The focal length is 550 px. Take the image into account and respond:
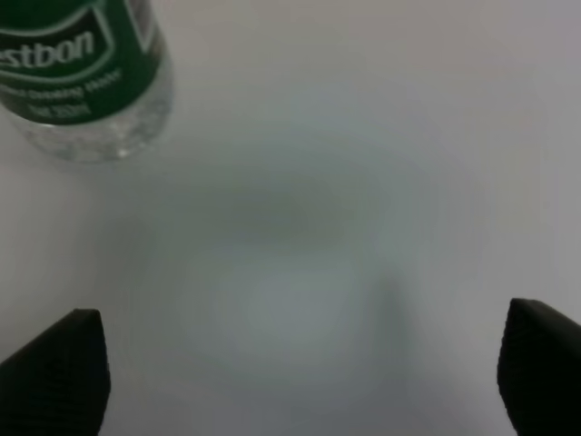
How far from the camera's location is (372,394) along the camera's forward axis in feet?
0.488

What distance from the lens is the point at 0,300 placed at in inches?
6.40

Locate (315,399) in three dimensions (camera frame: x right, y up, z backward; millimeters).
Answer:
(6, -48, -148)

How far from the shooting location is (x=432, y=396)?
148mm

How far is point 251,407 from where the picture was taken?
0.484ft

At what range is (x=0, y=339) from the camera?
15.8 centimetres

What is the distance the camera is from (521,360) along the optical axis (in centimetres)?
11.4

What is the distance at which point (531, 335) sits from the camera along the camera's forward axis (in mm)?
110

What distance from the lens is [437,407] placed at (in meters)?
0.147

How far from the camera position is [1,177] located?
18.0 cm
